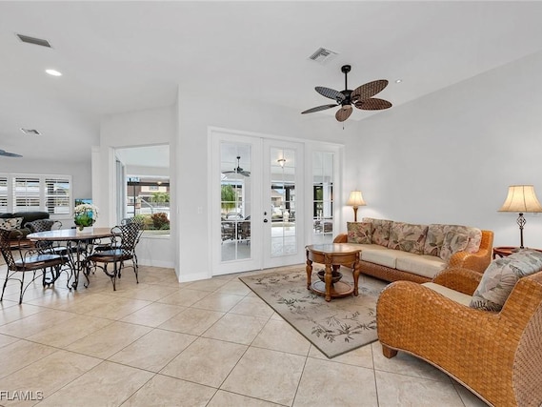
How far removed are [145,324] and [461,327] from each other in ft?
9.03

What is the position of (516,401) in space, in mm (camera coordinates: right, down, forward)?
(1313, 1057, 1330)

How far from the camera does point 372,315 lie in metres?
2.76

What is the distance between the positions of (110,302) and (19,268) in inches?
46.8

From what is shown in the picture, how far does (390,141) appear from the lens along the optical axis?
496cm

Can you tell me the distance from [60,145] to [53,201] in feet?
10.0

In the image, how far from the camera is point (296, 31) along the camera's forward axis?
2708 mm

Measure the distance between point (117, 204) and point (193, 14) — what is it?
431cm

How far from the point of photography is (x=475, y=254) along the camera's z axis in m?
3.00

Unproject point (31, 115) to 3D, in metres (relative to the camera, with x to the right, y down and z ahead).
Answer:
(-4.76, -1.75, 5.41)

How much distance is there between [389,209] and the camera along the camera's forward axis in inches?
196

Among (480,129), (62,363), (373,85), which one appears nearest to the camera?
(62,363)

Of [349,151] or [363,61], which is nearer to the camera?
[363,61]

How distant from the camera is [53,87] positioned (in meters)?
4.13

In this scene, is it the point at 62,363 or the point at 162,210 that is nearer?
the point at 62,363

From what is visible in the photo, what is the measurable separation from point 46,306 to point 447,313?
13.7 ft

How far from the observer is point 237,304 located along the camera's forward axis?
3179mm

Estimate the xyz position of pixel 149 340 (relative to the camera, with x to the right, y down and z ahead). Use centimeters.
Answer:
(-110, 124, 240)

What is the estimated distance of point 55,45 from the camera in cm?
300

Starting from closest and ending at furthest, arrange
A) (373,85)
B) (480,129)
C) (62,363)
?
(62,363) < (373,85) < (480,129)

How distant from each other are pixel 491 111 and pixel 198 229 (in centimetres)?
460

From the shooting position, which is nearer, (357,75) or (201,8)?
(201,8)

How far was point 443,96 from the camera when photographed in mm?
4046
